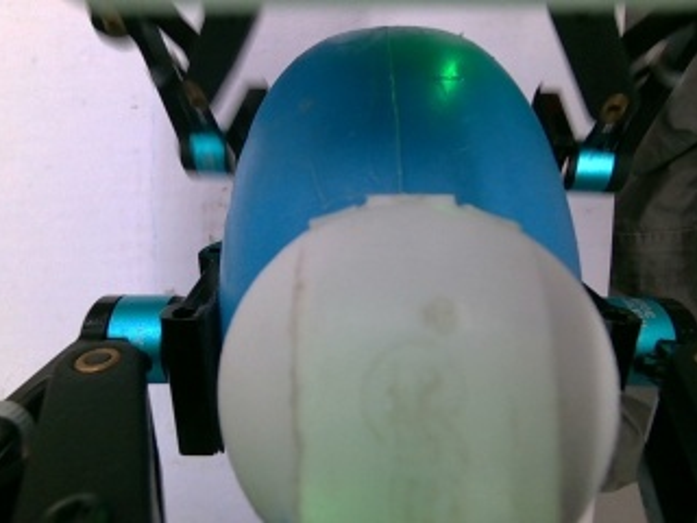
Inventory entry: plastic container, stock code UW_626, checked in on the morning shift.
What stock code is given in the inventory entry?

UW_626

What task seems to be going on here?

Gripping a bottle

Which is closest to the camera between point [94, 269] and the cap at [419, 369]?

Going with the cap at [419, 369].

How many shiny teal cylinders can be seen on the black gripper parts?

There are four shiny teal cylinders.

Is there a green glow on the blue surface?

Yes, a green glow shows on the blue surface.

